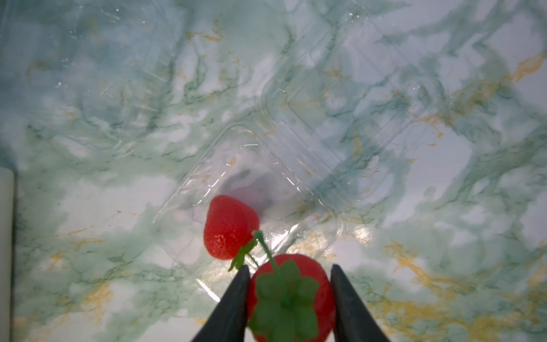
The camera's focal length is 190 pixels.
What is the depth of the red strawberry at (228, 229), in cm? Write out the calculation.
Actual span ≈ 3.3 cm
Endpoints: (206, 218), (250, 241)
Span in pixels = √((250 − 206)² + (241 − 218)²) = 50 px
Distance from the camera = focal length × actual span / span in pixels = 190 × 3.3 / 50 = 12.5 cm
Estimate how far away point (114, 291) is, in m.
0.165
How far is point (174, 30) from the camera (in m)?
0.150
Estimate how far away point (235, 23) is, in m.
0.149
